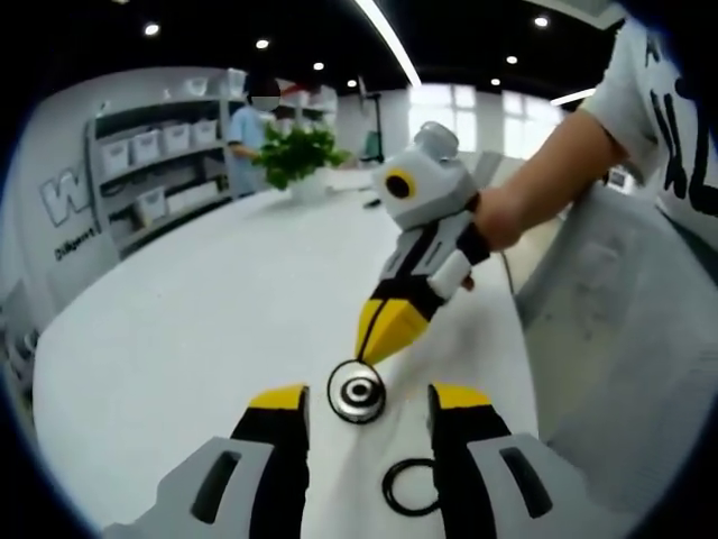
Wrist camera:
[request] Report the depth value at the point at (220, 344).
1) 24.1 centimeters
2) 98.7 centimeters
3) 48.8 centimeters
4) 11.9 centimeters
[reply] 1
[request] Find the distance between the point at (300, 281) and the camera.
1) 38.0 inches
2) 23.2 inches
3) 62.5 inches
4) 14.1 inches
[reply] 4
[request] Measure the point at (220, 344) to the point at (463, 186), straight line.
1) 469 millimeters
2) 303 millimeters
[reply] 2
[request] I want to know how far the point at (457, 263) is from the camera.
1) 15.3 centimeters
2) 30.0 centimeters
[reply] 1
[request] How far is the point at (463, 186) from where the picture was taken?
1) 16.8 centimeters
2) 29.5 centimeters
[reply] 1
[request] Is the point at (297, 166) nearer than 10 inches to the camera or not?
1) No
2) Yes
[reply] 1
